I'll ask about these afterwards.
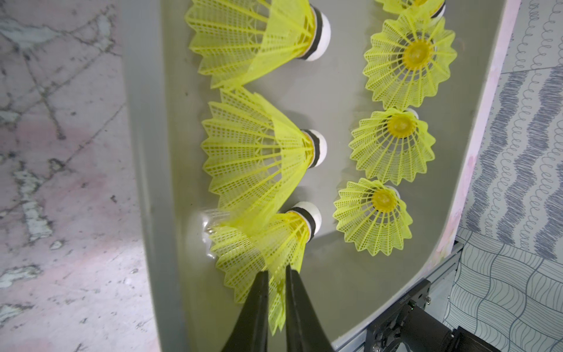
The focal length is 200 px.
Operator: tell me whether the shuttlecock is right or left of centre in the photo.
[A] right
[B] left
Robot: A
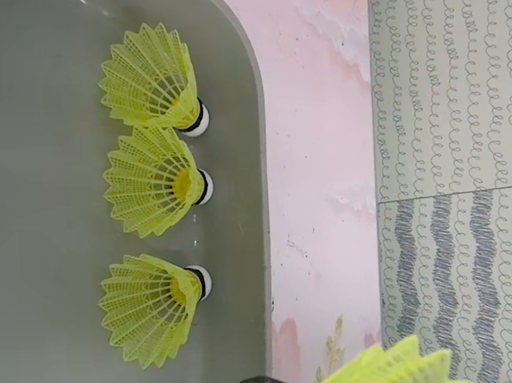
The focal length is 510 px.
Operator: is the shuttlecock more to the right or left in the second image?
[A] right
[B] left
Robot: B
